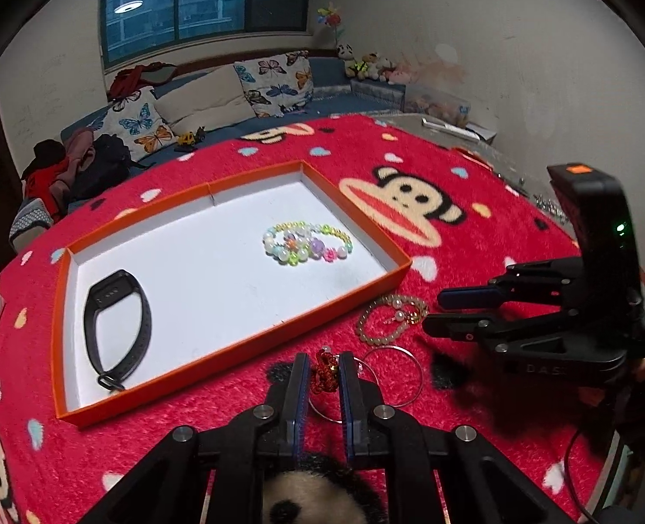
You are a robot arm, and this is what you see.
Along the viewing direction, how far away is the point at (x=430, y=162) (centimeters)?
40.9 centimeters
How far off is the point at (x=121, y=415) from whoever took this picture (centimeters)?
12.8 centimeters
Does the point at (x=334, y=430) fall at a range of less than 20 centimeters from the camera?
Yes
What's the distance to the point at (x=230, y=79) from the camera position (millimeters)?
1406 millimeters
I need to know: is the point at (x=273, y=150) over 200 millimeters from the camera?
Yes
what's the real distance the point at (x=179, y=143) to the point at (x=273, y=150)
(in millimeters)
1190 millimeters
